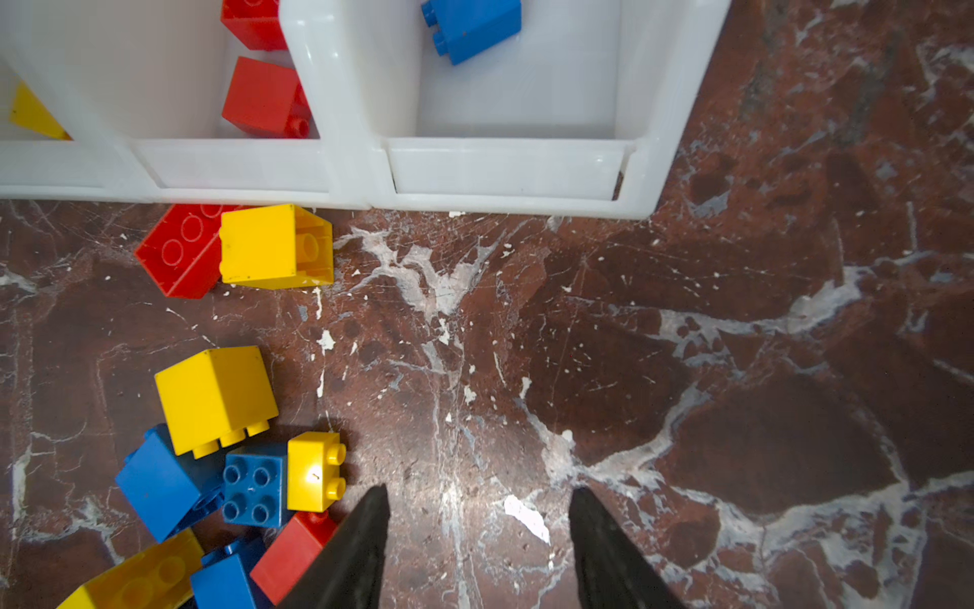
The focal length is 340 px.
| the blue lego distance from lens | 6.4 inches. |
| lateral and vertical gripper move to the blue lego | Left by 0.1 inches, then up by 5.0 inches. |
